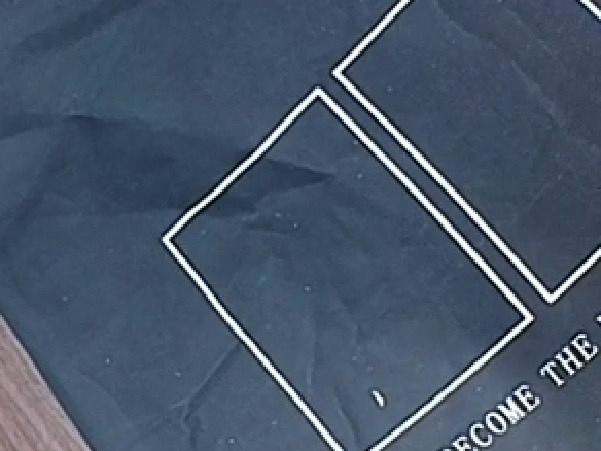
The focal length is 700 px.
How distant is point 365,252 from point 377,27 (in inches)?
2.74

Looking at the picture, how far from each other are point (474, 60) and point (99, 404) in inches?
6.56

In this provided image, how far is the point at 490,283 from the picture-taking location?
195 millimetres

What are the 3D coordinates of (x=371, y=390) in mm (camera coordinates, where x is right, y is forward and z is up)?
(21, 205, -49)

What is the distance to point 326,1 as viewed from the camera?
0.712 feet

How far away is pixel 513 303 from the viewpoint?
0.631 ft

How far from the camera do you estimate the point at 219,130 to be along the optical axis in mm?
227

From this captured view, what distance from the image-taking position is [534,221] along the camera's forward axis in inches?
7.56

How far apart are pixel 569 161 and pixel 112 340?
0.157 m

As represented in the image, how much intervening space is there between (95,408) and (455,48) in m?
0.168

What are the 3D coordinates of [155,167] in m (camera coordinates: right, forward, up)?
(-0.049, 0.233, 0.019)

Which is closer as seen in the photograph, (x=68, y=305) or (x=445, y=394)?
(x=445, y=394)

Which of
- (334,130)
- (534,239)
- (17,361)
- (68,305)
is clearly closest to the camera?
(534,239)

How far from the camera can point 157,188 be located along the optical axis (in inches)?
9.13

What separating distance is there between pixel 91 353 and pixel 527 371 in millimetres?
143

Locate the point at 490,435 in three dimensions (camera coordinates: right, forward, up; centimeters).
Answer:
(5.5, 19.1, -6.1)

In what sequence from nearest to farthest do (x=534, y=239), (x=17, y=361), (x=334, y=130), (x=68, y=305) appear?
(x=534, y=239), (x=334, y=130), (x=68, y=305), (x=17, y=361)

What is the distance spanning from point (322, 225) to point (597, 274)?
83mm

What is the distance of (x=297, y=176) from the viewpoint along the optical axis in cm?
21.7

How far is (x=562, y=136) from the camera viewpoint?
0.624ft

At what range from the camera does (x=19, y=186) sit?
0.248 m

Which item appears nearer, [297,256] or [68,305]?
[297,256]

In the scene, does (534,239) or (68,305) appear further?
(68,305)
